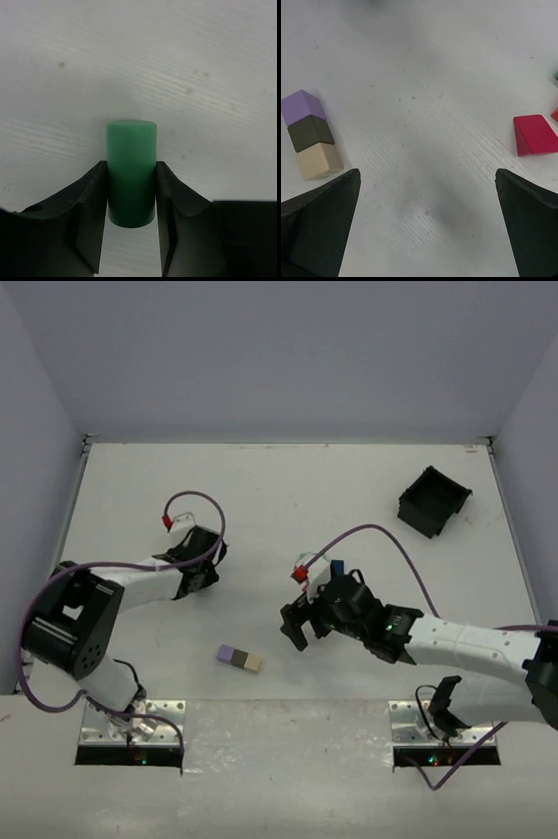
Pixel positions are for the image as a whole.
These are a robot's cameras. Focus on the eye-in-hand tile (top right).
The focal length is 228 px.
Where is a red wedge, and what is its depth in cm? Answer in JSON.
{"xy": [536, 134], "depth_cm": 20.5}
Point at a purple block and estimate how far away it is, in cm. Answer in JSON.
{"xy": [301, 106], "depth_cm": 22.8}
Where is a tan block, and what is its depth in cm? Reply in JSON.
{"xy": [319, 160], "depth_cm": 21.9}
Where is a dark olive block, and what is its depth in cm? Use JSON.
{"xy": [310, 132], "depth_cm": 22.3}
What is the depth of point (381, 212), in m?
0.23
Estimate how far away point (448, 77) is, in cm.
24.7
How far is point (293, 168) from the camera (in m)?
0.25
